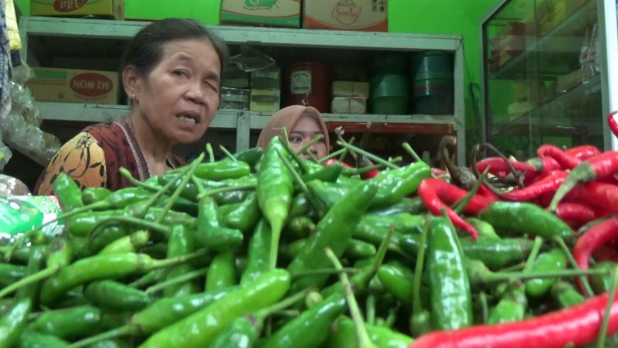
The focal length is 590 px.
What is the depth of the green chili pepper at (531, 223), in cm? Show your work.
Edges: (478, 213), (573, 232)
Physical span: about 11.8 cm
Apparent span = sqrt((573 - 478)^2 + (232 - 213)^2) = 97 px
Distance from the camera = focal length * physical span / apparent span = 590 * 11.8 / 97 = 71.8 cm
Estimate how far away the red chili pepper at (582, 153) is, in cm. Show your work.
Edges: (565, 151), (600, 152)
Physical span: about 6.3 cm
Apparent span = sqrt((600 - 565)^2 + (152 - 151)^2) = 35 px
Distance from the camera = focal length * physical span / apparent span = 590 * 6.3 / 35 = 106.2 cm
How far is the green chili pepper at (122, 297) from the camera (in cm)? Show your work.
Edges: (85, 287), (145, 306)
Physical span: about 6.5 cm
Apparent span = sqrt((145 - 85)^2 + (306 - 287)^2) = 63 px
Distance from the camera = focal length * physical span / apparent span = 590 * 6.5 / 63 = 60.9 cm
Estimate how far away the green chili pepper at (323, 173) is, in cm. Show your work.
Edges: (302, 179), (343, 167)
Physical span: about 5.6 cm
Apparent span = sqrt((343 - 302)^2 + (179 - 167)^2) = 43 px
Distance from the camera = focal length * physical span / apparent span = 590 * 5.6 / 43 = 76.8 cm
